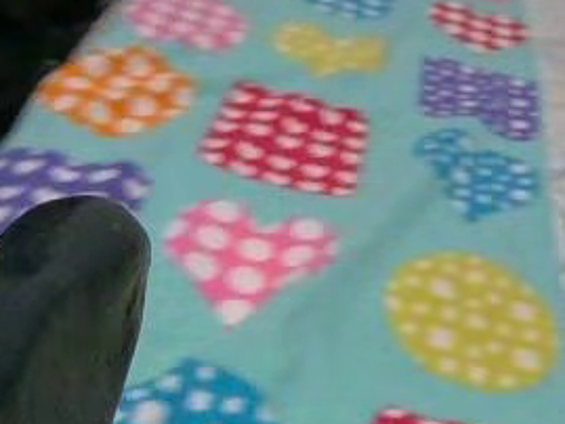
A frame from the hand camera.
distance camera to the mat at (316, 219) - 65.7 cm.
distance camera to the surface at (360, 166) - 72.3 cm.
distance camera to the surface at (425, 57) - 91.0 cm.
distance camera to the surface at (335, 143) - 74.3 cm.
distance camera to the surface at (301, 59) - 84.7 cm.
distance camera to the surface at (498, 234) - 69.4 cm.
